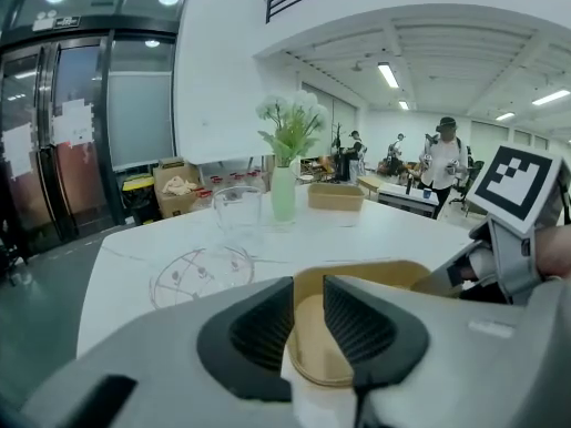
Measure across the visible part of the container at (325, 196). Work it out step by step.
Actual size ≈ 14.8 cm
Edges: (308, 195), (362, 199)
Size in pixels = √((362 − 308)² + (199 − 195)²) = 54 px
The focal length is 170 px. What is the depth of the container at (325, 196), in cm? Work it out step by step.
Depth = focal length × actual size ÷ size in pixels = 170 × 14.8 ÷ 54 = 46.6 cm
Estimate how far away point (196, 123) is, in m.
1.955
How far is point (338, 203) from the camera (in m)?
0.449
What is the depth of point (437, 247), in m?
0.284
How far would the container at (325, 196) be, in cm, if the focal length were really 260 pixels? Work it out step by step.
Depth = focal length × actual size ÷ size in pixels = 260 × 14.8 ÷ 54 = 71.3 cm
